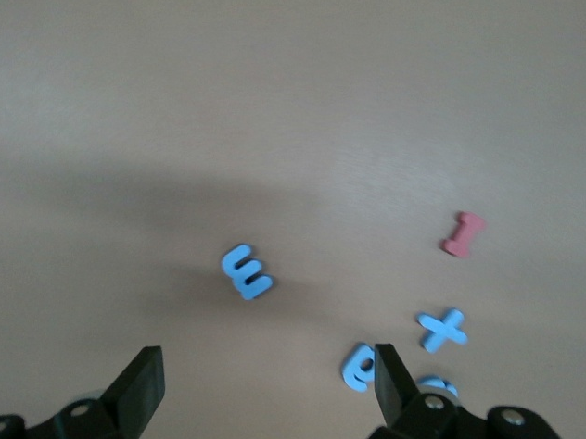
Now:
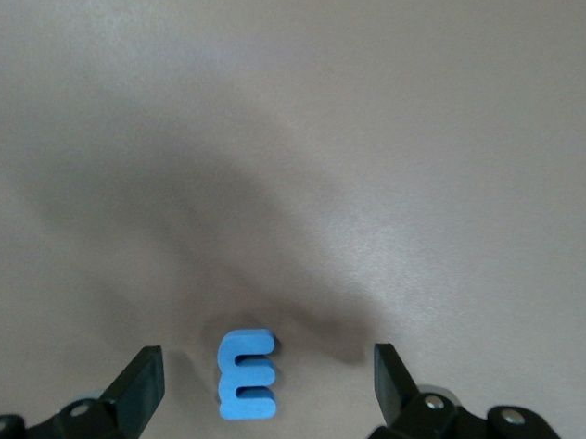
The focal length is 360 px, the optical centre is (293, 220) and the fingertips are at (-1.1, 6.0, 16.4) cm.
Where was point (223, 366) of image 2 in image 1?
[231, 272]
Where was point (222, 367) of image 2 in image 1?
[231, 273]
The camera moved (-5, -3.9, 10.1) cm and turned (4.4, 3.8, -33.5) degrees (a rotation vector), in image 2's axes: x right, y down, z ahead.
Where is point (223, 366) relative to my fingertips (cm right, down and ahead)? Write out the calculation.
Same point in image 1: (231, 272)
Lens distortion: small
With the camera's turn undone = (231, 272) rotated by (-4.4, -3.8, 33.5) degrees = (180, 249)
Disparity in y = 249 - 366 = -117 px
Pixels from centre = 249 - 220 = 29 px
Depth = (focal length * move down - pixels from centre * move ahead) / disparity = (360 * (-3.9) - 29 * 10.1) / (-117) = (-1404 - 292.9) / (-117) = -1696.9 / (-117) = 14.5 cm
Right of the camera = (x - centre x) * depth / focal length = (223 - 293) * 14.5 / 360 = -2.8 cm
Down from the camera = (y - centre y) * depth / focal length = (366 - 220) * 14.5 / 360 = 5.9 cm
Offset = (right, down, depth) - fingertips = (-2.8, 5.9, 14.5) - (-1.1, 6.0, 16.4) = (-1.7, -0.1, -1.9) cm
Between the fingers? yes
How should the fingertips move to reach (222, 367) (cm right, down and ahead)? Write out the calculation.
Same point in image 1: (231, 273)
Lens distortion: small
With the camera's turn undone = (231, 273) rotated by (-4.4, -3.8, 33.5) degrees = (179, 250)
Disparity in y = 250 - 367 = -117 px
Pixels from centre = 250 - 220 = 30 px
Depth = (focal length * move down - pixels from centre * move ahead) / disparity = (360 * (-3.9) - 30 * 10.1) / (-117) = (-1404 - 303) / (-117) = -1707 / (-117) = 14.6 cm
Right of the camera = (x - centre x) * depth / focal length = (222 - 293) * 14.6 / 360 = -2.9 cm
Down from the camera = (y - centre y) * depth / focal length = (367 - 220) * 14.6 / 360 = 6.0 cm
Offset = (right, down, depth) - fingertips = (-2.9, 6.0, 14.6) - (-1.1, 6.0, 16.4) = (-1.8, 0.0, -1.8) cm
Between the fingers? yes
